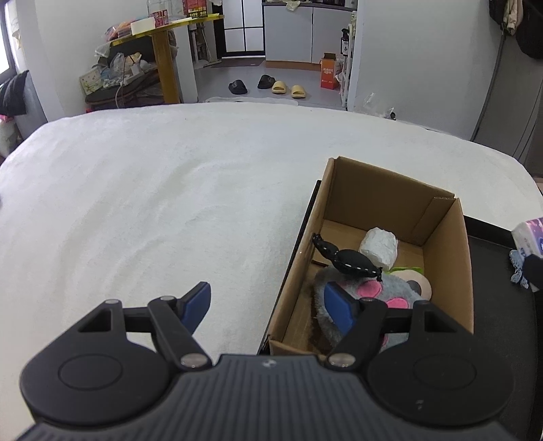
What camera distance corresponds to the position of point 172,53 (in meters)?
1.149

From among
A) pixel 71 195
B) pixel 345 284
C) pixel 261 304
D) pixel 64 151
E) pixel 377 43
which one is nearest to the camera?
pixel 345 284

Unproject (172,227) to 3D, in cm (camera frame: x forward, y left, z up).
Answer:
(34.6, 13.6, 0.0)

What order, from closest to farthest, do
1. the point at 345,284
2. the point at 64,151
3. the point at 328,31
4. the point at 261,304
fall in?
the point at 345,284, the point at 261,304, the point at 64,151, the point at 328,31

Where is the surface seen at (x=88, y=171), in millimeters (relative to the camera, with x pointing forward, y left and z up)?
(458, 402, 126)

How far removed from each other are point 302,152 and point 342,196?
0.656ft

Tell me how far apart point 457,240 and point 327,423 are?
247mm

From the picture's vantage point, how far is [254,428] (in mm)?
38

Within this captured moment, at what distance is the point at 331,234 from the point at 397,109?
1.465 meters

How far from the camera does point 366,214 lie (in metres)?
0.292

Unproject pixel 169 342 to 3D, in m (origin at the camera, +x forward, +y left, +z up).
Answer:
(0.067, 0.030, -0.034)

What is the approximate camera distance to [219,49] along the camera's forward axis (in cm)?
256.1

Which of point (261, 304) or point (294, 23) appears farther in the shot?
point (294, 23)

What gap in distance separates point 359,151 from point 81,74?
1563 millimetres

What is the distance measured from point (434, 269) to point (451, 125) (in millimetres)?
1635

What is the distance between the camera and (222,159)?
0.450 metres

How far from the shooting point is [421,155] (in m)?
0.458

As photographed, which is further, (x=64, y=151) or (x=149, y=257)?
(x=64, y=151)

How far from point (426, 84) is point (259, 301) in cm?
161.6

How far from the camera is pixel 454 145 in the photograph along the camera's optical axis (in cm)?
49.4

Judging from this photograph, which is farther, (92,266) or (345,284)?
(92,266)

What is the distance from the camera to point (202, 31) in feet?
7.483

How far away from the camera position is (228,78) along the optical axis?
211.9 centimetres
